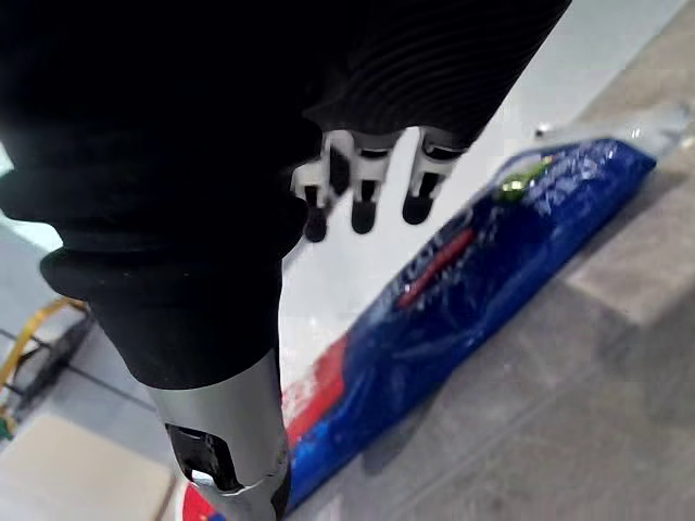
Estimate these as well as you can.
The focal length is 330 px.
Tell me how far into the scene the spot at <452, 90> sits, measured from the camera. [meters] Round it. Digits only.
0.08

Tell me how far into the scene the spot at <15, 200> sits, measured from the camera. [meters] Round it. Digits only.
0.05

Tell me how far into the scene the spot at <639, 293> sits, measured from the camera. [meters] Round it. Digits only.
0.08

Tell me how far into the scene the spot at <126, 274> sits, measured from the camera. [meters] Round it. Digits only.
0.05

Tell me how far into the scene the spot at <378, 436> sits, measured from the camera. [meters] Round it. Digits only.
0.11

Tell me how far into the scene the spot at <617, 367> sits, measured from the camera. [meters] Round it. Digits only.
0.08

